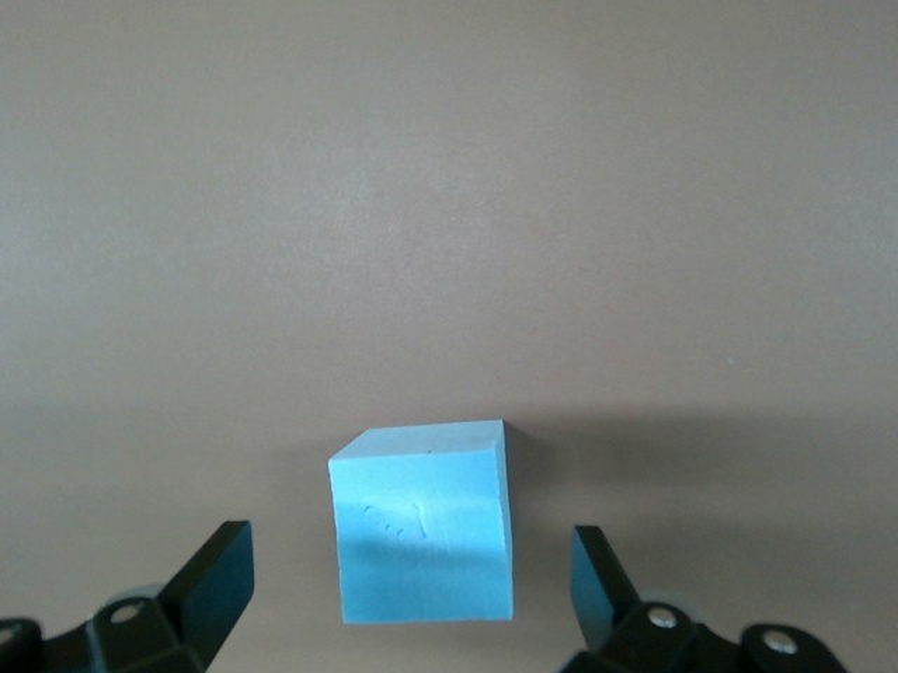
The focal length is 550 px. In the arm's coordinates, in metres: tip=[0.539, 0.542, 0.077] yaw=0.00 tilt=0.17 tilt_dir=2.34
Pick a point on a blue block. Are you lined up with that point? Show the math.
Blue block: pixel (421, 522)
Where the gripper would land: (426, 516)
Error right in the image ≈ -0.002 m
Error up in the image ≈ -0.003 m
Image right, in the arm's axes = (cos(yaw), sin(yaw)) = (cos(0.00), sin(0.00)) = (1.000, 0.000)
Image up, in the arm's axes = (-sin(yaw), cos(yaw)) = (0.000, 1.000)
Move = error right · image right + error up · image up = -0.002 · (1.000, 0.000) + (-0.003) · (0.000, 1.000) = (-0.002, -0.003) m
Goal = tip + move = (0.539, 0.542) + (-0.002, -0.003) = (0.537, 0.539) m
Length of the move = √((-0.002)² + (-0.003)²) = 0.004 m
Lined up (within 0.02 m)? 0.004 < 0.02, so yes
